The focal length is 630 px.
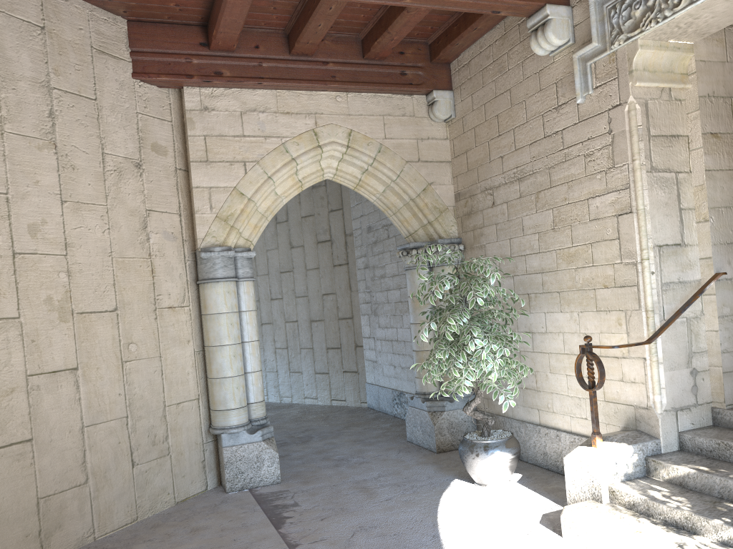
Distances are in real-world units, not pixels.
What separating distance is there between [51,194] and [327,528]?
2.51 m

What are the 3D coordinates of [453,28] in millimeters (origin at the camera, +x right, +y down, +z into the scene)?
(651, -2068, 4748)

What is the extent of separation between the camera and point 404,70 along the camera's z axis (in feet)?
16.5

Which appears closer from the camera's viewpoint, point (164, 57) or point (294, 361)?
point (164, 57)

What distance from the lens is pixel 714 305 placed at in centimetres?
351

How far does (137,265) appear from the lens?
4230 millimetres

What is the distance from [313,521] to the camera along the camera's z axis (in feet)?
12.4

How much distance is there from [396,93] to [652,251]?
100 inches

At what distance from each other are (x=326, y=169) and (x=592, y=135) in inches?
83.8

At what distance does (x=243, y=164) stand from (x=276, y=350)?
4.37 m

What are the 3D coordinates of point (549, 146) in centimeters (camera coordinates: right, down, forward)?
(119, -102, 411)

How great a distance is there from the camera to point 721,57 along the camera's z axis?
357cm

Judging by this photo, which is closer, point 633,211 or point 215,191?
point 633,211

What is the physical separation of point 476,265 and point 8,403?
2795 millimetres

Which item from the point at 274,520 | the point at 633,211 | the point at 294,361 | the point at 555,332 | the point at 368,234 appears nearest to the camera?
the point at 633,211

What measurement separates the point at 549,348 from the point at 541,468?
868 millimetres

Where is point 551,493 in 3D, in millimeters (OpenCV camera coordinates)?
(1136, 1165, 3893)

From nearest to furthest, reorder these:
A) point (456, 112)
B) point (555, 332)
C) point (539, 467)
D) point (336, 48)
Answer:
point (555, 332)
point (539, 467)
point (336, 48)
point (456, 112)

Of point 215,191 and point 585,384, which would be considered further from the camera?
point 215,191

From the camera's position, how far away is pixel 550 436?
4.33m

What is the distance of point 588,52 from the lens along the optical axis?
12.1 feet

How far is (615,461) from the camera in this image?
10.9 ft

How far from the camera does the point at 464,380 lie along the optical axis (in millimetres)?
3889
